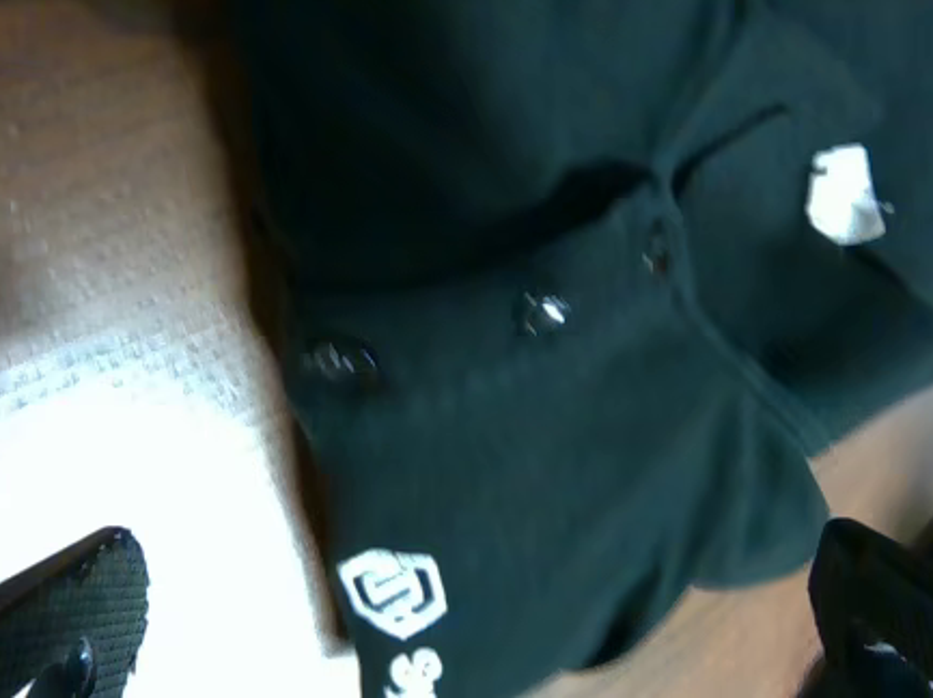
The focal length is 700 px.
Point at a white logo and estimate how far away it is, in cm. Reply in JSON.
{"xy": [395, 589], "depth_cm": 14.9}
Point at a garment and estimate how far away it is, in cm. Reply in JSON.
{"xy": [591, 341], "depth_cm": 14.5}
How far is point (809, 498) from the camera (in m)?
0.208
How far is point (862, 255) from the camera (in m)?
0.229
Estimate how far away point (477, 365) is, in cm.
12.8
